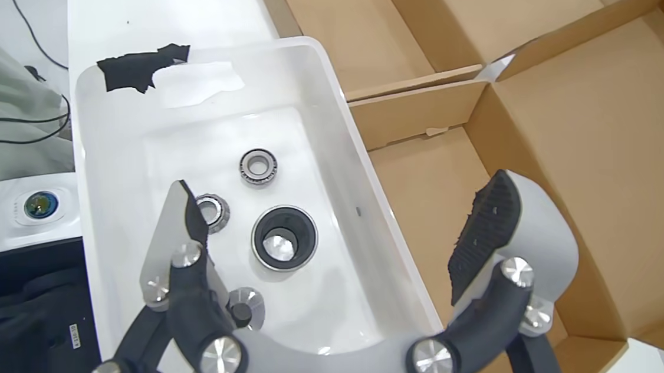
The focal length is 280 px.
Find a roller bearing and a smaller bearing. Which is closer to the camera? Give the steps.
Roller bearing: at (257, 168), depth ≈ 30.2 cm
Smaller bearing: at (214, 211), depth ≈ 27.0 cm
Comparison: 27.0 < 30.2
Answer: smaller bearing
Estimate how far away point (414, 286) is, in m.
0.201
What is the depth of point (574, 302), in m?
0.293
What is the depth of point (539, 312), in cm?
7.6
